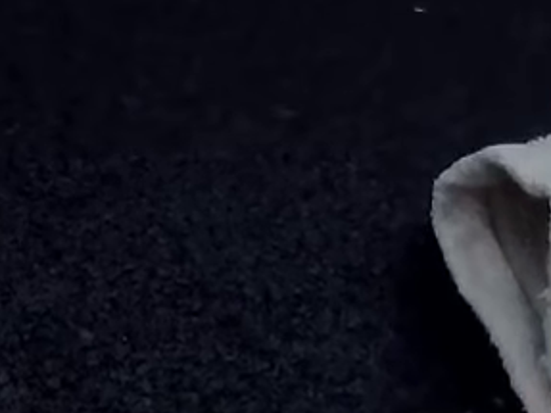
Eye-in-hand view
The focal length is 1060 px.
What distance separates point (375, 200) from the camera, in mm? 213 mm
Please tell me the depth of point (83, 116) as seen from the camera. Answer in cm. 20.6 cm
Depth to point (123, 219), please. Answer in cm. 19.3 cm
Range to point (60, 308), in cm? 17.8 cm
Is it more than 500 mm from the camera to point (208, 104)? No
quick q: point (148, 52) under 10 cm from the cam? No
